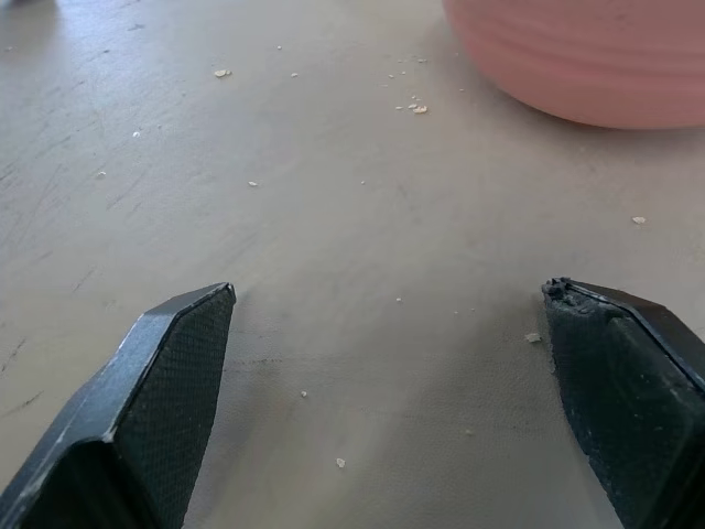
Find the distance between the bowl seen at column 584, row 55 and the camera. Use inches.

It's about 4.3 inches away.

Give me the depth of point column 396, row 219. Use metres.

Estimated at 0.125 metres.

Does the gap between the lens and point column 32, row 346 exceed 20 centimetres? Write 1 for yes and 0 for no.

0

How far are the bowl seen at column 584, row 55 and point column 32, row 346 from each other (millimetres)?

I get 158 millimetres.

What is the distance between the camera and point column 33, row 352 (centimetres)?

The depth is 10.7 centimetres.

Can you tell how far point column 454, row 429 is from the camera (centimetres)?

9.0 centimetres or so.

